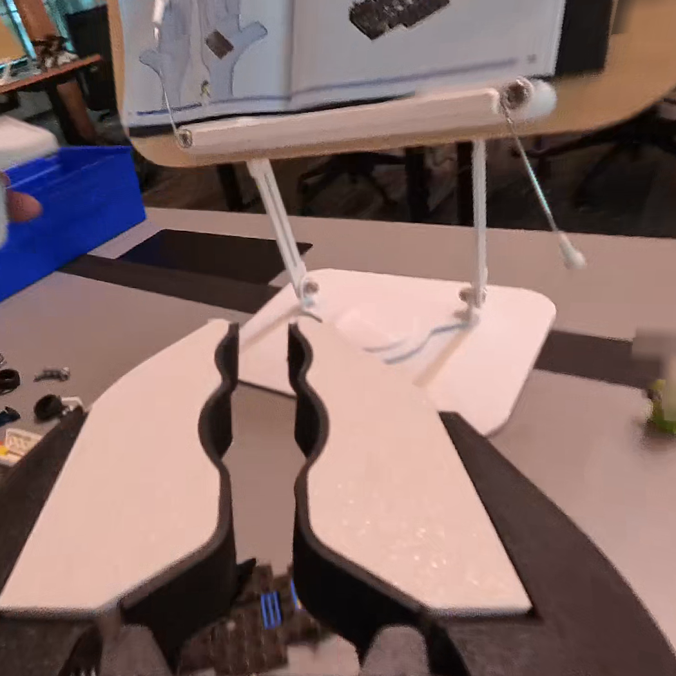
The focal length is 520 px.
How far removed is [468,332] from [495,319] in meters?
0.024

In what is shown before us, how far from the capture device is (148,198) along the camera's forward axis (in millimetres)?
3216

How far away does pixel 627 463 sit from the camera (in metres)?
0.289

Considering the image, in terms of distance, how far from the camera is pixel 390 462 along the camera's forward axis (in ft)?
0.281

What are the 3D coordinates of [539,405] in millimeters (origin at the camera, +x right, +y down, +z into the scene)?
(116, 42, 330)

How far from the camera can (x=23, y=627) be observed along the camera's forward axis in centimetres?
5.5

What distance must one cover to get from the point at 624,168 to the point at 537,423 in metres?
2.334

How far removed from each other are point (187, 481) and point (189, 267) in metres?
0.533

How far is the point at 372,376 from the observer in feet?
0.351

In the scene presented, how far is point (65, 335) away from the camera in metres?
0.494

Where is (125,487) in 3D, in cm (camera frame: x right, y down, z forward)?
(-3.3, 2.3, 7.4)

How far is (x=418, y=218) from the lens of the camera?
7.279 ft

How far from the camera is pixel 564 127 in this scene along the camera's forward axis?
0.270 meters

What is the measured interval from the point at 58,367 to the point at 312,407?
1.424 ft

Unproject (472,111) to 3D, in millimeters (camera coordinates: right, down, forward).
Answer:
(60, -106, 262)

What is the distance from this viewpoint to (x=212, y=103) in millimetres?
319
